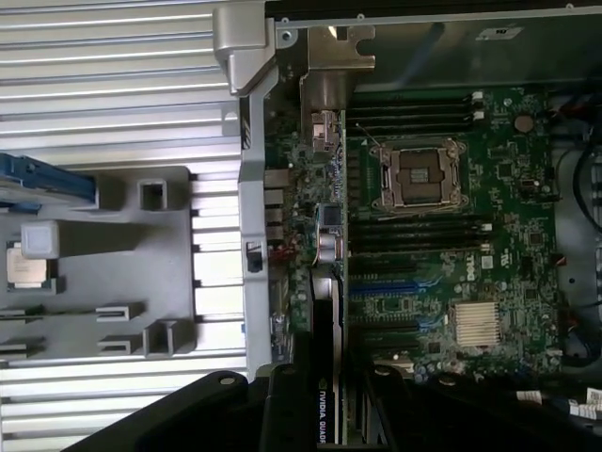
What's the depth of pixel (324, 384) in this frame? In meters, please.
Approximately 0.152 m

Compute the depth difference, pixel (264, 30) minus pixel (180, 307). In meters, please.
Approximately -0.167 m

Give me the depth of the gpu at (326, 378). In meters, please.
Approximately 0.152 m

